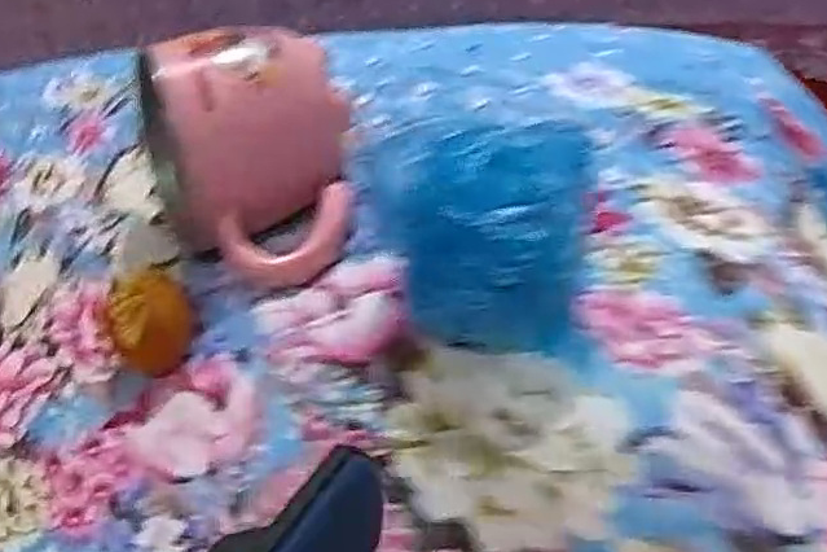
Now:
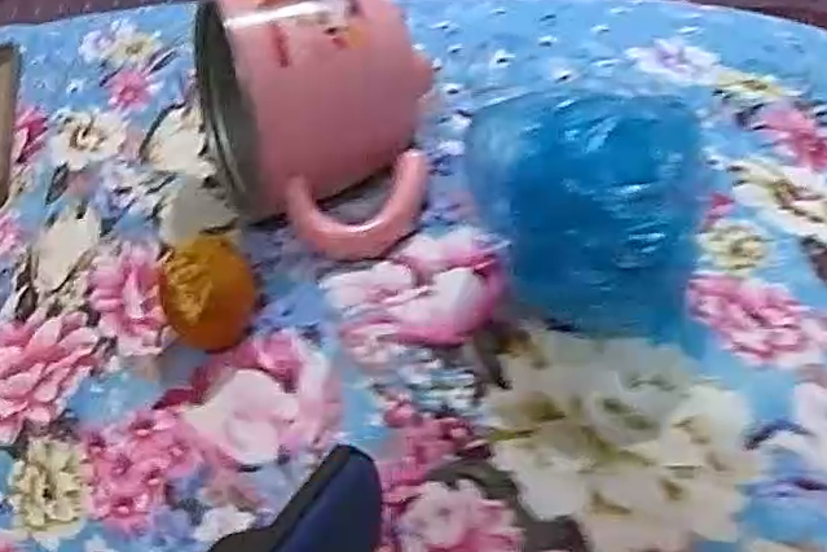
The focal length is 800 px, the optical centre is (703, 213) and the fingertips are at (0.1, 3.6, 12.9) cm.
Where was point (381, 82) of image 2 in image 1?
[301, 120]
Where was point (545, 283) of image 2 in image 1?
[431, 303]
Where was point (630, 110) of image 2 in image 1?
[509, 138]
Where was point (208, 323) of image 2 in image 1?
[148, 350]
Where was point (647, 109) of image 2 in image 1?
[530, 136]
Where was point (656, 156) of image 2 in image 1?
[536, 180]
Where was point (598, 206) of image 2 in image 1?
[474, 229]
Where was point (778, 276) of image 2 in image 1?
[670, 288]
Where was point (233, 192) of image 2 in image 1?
[179, 228]
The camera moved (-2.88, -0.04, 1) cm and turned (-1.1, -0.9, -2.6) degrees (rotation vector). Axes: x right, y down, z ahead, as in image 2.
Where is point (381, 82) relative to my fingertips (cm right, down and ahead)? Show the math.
Match in image 1: (301, 120)
Lens distortion: too large to triangulate
Depth by eye ~ 23.9 cm
Right of the camera ~ -10.3 cm
Down from the camera ~ -4.2 cm
Offset = (right, down, depth) - fingertips = (-10.3, -4.2, 23.9) - (0.1, 3.6, 12.9) = (-10.4, -7.8, 11.0) cm
Between the fingers? no
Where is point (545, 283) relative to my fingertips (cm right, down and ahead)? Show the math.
Match in image 1: (431, 303)
Lens distortion: too large to triangulate
Depth by eye ~ 19.1 cm
Right of the camera = (x - centre x) * depth / focal length = (545 - 703) * 19.1 / 800 = -3.8 cm
Down from the camera = (y - centre y) * depth / focal length = (283 - 213) * 19.1 / 800 = 1.7 cm
Offset = (right, down, depth) - fingertips = (-3.8, 1.7, 19.1) - (0.1, 3.6, 12.9) = (-3.9, -1.9, 6.2) cm
Between the fingers? no
